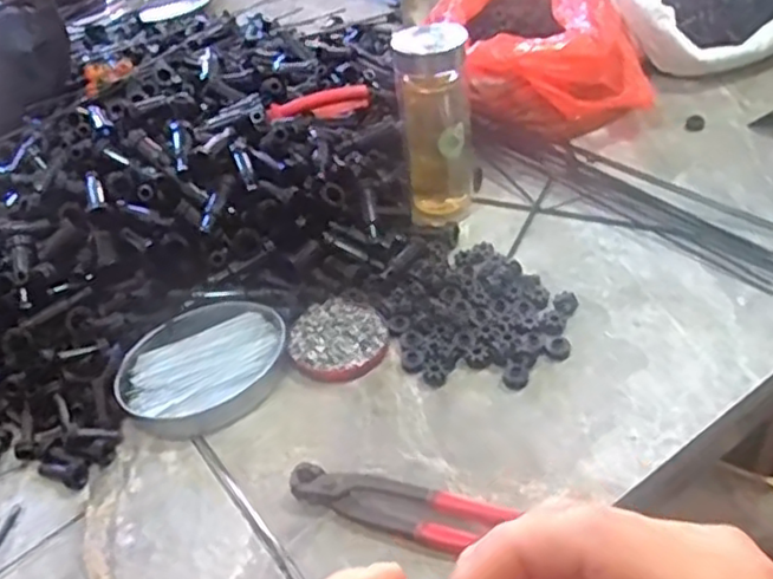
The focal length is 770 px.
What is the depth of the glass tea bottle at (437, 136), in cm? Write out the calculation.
Edges: (430, 23), (439, 227)
Actual span ≈ 19.0 cm
Span in pixels = √((439 − 430)² + (227 − 23)²) = 204 px
Distance from the camera = focal length × actual span / span in pixels = 770 × 19.0 / 204 = 71.7 cm
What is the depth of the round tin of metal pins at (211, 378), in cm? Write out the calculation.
Edges: (120, 407), (286, 325)
Actual span ≈ 14.7 cm
Span in pixels = √((286 − 120)² + (407 − 325)²) = 185 px
Distance from the camera = focal length × actual span / span in pixels = 770 × 14.7 / 185 = 61.2 cm
